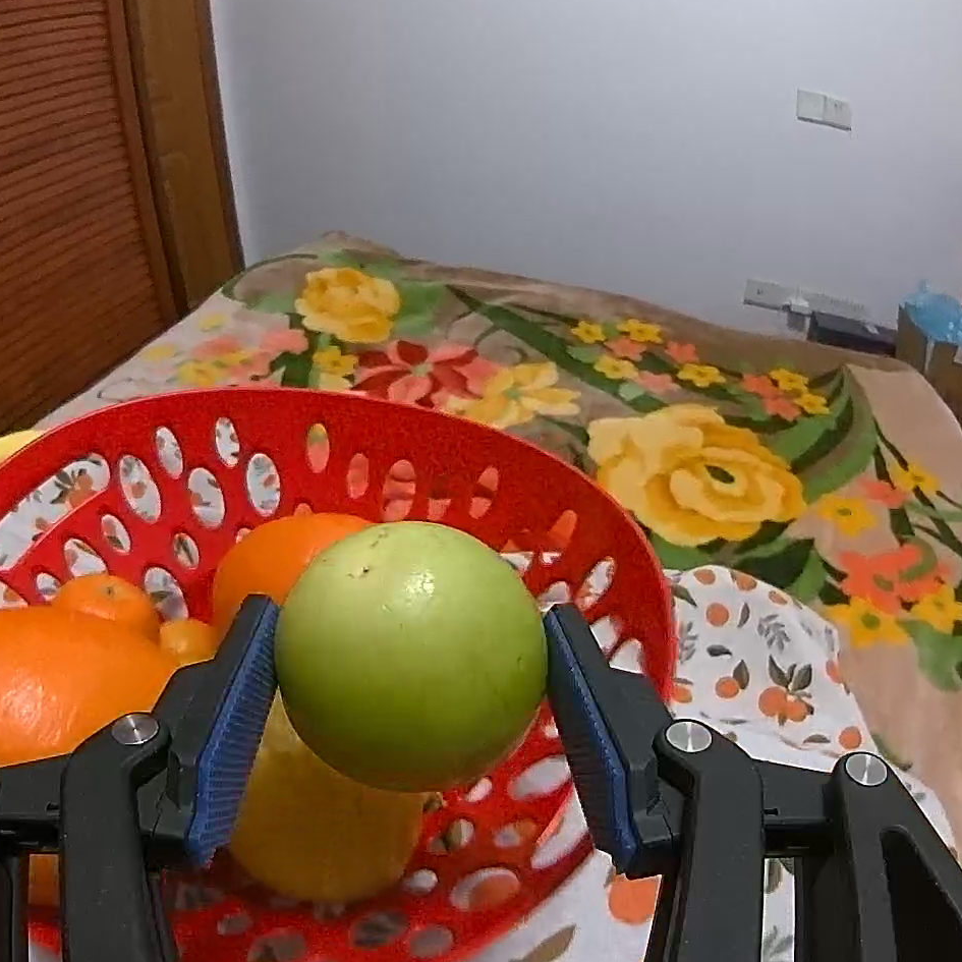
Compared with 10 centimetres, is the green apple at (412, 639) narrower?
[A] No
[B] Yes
B
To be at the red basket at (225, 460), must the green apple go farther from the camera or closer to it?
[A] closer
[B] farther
B
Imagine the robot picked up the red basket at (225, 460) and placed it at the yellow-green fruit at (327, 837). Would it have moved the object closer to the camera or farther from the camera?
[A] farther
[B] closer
B
